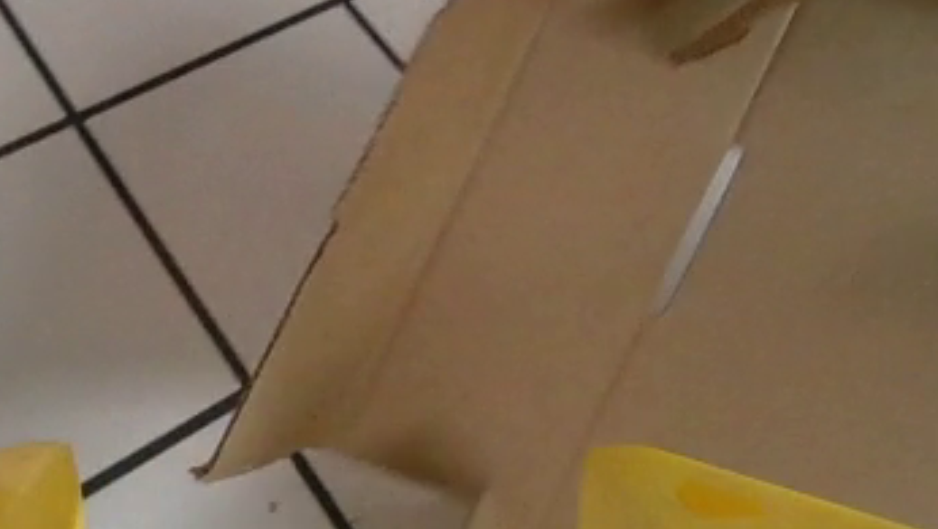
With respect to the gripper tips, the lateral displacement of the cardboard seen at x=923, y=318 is 132mm right.
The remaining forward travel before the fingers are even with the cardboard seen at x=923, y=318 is 121mm.
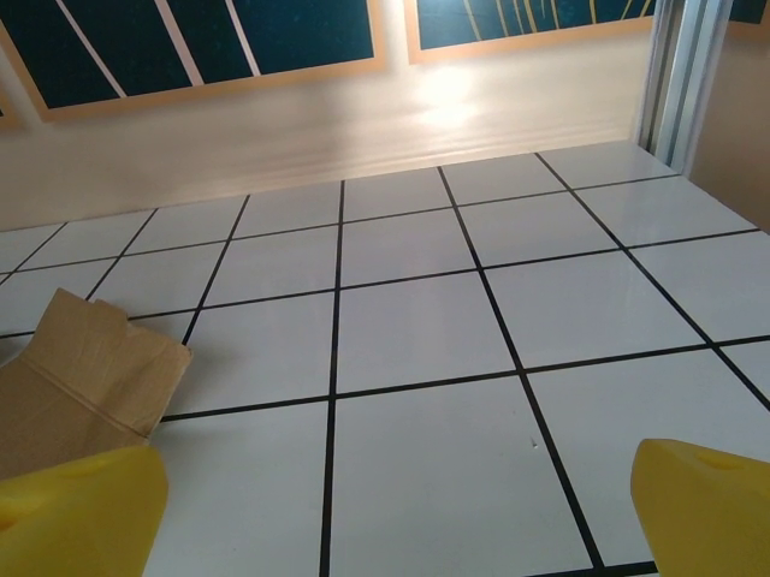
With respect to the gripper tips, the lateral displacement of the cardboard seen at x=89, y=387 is 172mm left.
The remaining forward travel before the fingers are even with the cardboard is 150mm.
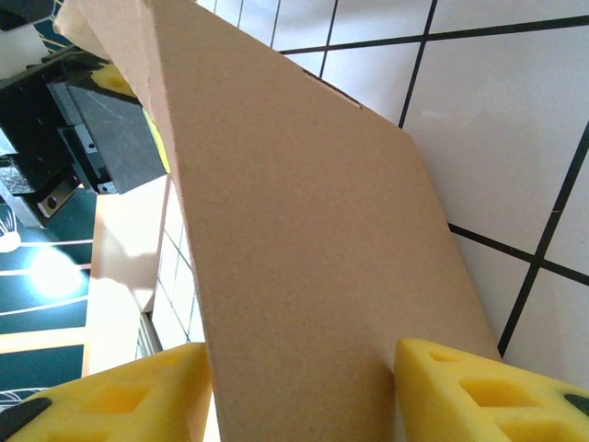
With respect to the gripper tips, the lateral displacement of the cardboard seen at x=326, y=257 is 6mm right.
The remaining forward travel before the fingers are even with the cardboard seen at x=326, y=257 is 13mm.
